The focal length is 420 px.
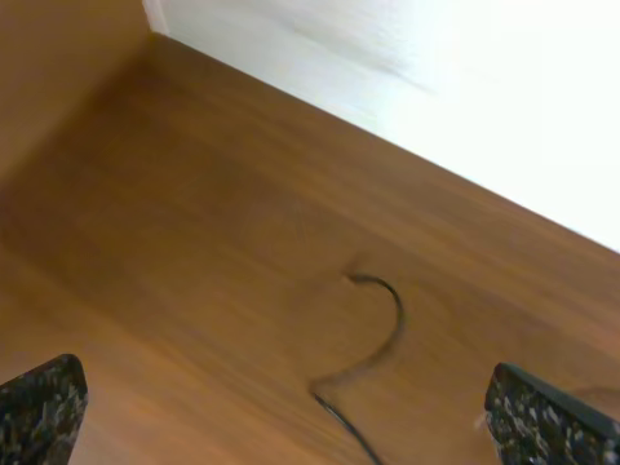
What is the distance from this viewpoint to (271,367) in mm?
488

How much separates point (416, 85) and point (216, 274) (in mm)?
349

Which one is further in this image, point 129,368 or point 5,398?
point 129,368

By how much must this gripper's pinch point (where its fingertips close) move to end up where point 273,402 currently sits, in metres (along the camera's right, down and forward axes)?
(-0.037, 0.158, 0.377)

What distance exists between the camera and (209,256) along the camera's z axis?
0.542 meters

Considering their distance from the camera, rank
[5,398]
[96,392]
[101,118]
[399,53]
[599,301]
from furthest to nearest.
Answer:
[101,118]
[599,301]
[399,53]
[96,392]
[5,398]

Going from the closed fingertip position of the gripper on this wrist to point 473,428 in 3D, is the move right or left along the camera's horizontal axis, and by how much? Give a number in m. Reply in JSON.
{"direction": "right", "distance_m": 0.189}

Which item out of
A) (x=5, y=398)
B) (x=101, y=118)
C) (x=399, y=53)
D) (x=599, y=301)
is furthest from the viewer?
(x=101, y=118)

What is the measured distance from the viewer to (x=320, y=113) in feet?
2.163

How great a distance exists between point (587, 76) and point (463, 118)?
143 mm

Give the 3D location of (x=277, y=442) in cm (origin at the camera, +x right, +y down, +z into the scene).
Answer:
(-3.6, 22.9, 45.4)

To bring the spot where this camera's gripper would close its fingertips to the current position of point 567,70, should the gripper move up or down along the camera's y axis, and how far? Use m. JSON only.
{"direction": "up", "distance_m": 0.197}

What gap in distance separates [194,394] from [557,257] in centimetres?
50.4

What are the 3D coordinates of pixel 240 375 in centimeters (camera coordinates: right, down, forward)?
(-8.0, 16.5, 48.1)

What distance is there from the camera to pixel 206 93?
2.165 ft

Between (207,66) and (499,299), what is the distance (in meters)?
0.565

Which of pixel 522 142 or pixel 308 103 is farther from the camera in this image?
pixel 308 103

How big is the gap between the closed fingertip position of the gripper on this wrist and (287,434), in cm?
41.0

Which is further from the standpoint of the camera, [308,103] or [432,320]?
[308,103]

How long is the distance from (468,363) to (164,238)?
1.352ft

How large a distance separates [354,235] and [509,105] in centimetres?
24.2

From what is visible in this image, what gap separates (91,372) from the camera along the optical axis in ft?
1.541

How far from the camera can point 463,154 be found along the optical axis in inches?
23.24

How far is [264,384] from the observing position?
0.479 m

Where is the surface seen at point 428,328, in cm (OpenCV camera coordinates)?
(14.6, 11.9, 52.3)

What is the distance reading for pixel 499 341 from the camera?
522 mm

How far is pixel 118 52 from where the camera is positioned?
0.656m
